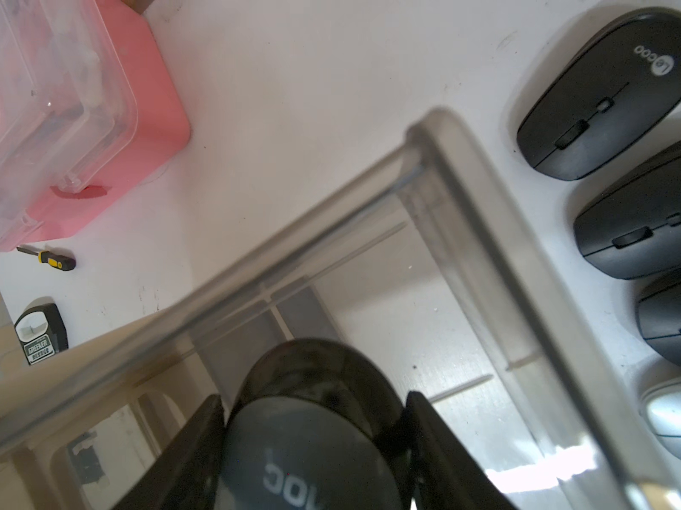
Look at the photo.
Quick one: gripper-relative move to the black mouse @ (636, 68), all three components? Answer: right: 18.2 cm; up: 10.2 cm; forward: 12.4 cm
